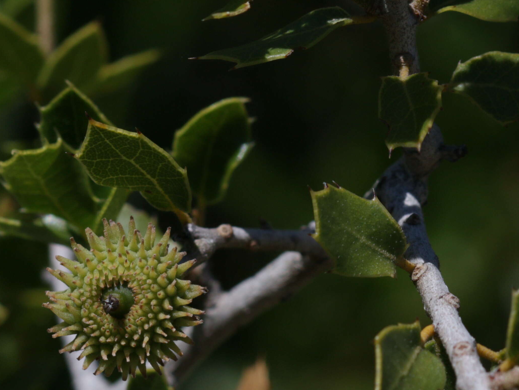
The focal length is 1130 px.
Could you estimate how far the surface at [78, 57] is from the camera?
Answer:
Measured from the camera, the surface at [78, 57] is 22.1 cm away.
Find out if the surface at [104, 141] is farther than 25 cm from the camera
Answer:
no
Report the depth value at the green spiny acorn located at [124, 300].
Answer:
The camera is separated from the green spiny acorn located at [124, 300] by 15.4 cm.
the surface at [113, 332] further than 9 cm from cam
Answer:
yes
Could you estimate how far the surface at [408, 84] is from the camera?
Answer:
The image puts the surface at [408, 84] at a depth of 14.6 cm.
What is the Euclidean distance between the green spiny acorn located at [124, 300] and the surface at [113, 332]?
Answer:
The distance separating the green spiny acorn located at [124, 300] and the surface at [113, 332] is roughly 0.5 cm.
I need the actual distance from the surface at [78, 57] to the surface at [104, 141], not the on-screen one.
Answer:
The direct distance between the surface at [78, 57] and the surface at [104, 141] works out to 7.8 cm.
